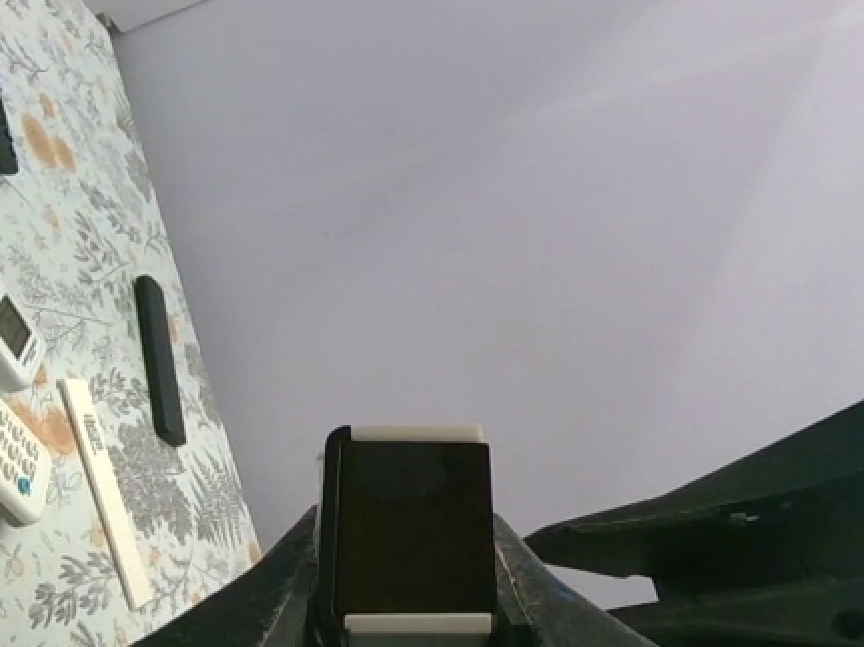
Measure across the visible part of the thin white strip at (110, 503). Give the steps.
Actual size ≈ 14.9 cm
Edge pixels: (72, 380), (142, 603)
Apparent size = √((142 − 72)² + (603 − 380)²) = 234 px
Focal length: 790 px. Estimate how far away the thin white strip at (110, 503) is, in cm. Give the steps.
Depth = focal length × actual size ÷ apparent size = 790 × 14.9 ÷ 234 = 50.3 cm
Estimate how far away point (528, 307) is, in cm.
83.0
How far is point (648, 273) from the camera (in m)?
0.821
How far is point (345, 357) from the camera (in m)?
0.844
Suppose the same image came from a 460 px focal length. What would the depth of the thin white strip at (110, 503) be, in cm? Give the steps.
Depth = focal length × actual size ÷ apparent size = 460 × 14.9 ÷ 234 = 29.3 cm
